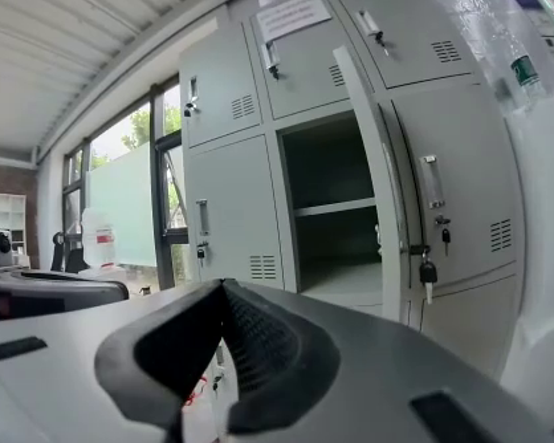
Distance of point [398, 120] from the lens, in cm? A rough figure will do. Leave out the unit.
41

Quick one: point [326, 231] nearer the lens than the door at [382, 196]? Yes or no?
no

Tell me if point [73, 240] is farther away than point [313, 127]. Yes or no?
yes

what is distance of point [171, 219] to the camera
[cm] A rough figure will do. Leave out the unit.
161

